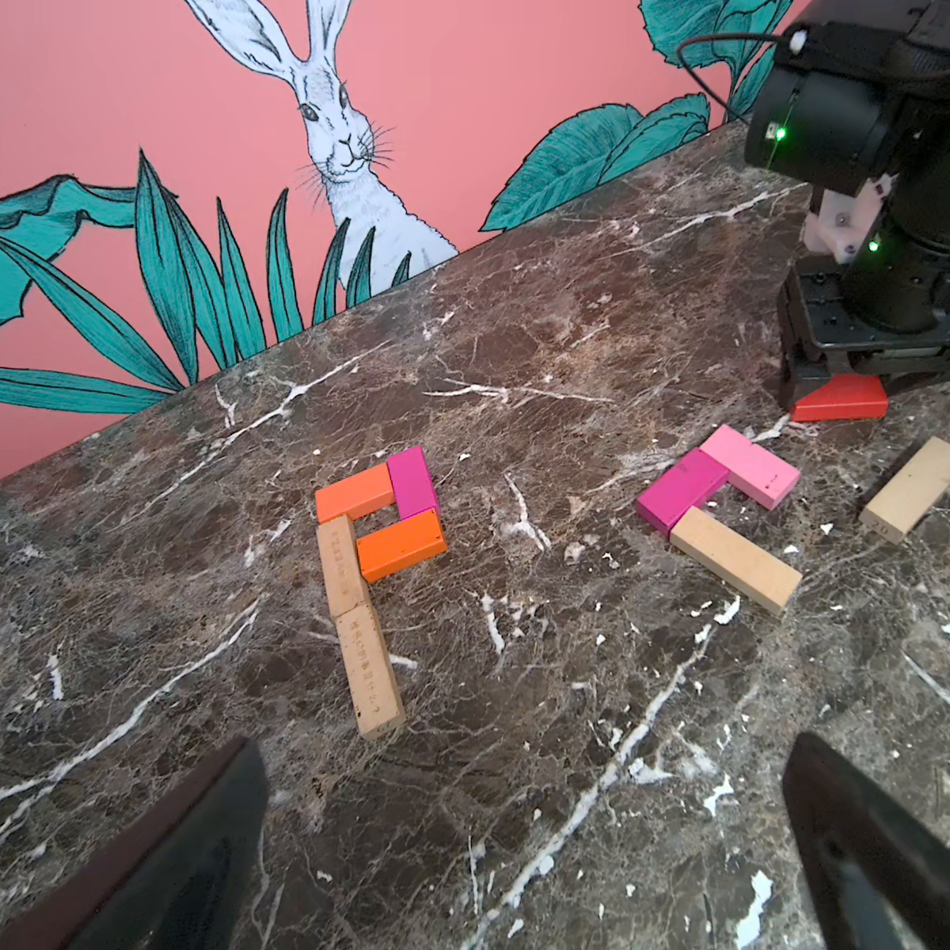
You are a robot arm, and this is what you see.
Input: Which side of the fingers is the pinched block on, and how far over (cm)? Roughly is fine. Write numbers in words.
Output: right: twenty-three centimetres
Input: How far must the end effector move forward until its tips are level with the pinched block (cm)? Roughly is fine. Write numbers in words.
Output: twenty-nine centimetres
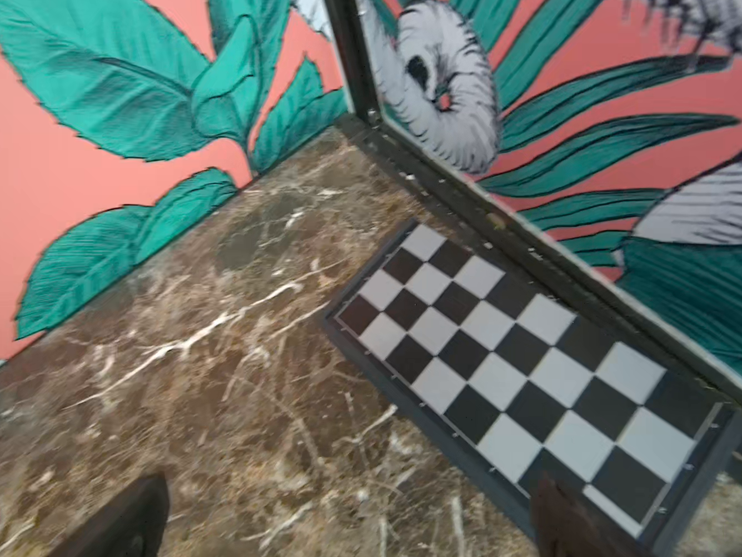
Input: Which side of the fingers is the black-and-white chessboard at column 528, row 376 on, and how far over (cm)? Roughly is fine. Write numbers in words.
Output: right: twelve centimetres
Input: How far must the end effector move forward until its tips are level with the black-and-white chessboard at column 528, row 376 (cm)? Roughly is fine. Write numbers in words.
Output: fourteen centimetres
